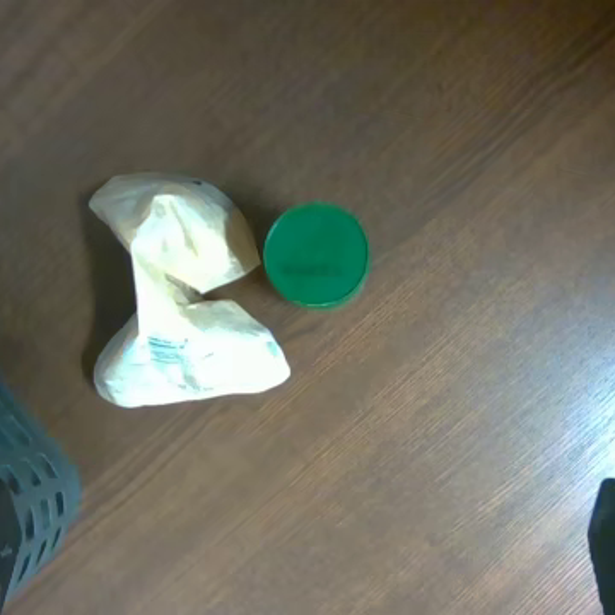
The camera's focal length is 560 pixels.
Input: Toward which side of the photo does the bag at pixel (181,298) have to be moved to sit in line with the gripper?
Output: right
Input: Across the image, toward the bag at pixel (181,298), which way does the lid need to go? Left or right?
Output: left
